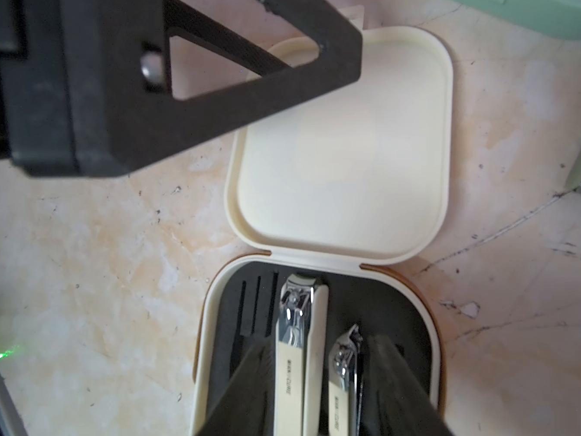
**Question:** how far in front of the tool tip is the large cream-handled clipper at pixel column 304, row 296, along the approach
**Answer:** 3.3 cm

